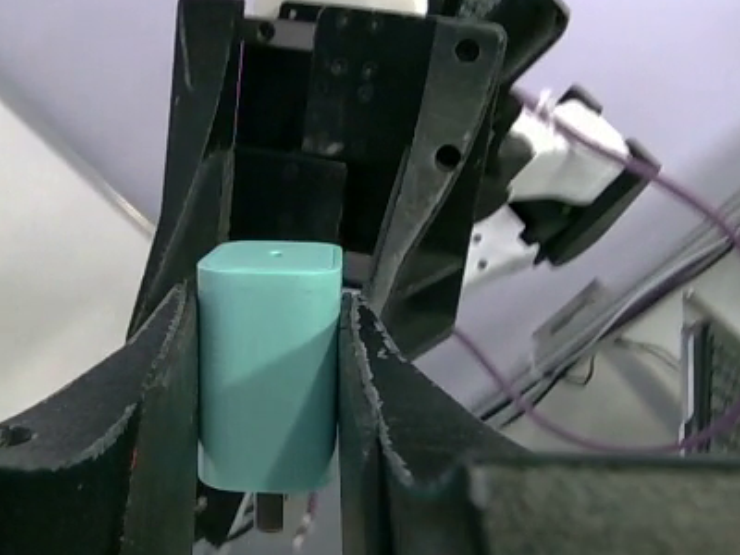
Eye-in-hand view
Along the viewing direction, how far away is the surface at 554,63? Roughly is fine. -> 80 cm
Given the surface at 572,128 and the surface at 326,102, return the one farther from the camera. -> the surface at 572,128
In this picture, how far from the camera is the surface at 731,145? Roughly is fine. -> 82 cm
Please identify which of the surface at 139,548 and the surface at 195,8 is nearest the camera. -> the surface at 139,548
In this picture, how far from the camera is the surface at 565,287? Roughly is fine. -> 89 cm
Not the pixel distance, the real one: how far is the surface at 731,145 from the surface at 572,128? Roughly is fine. -> 44 cm
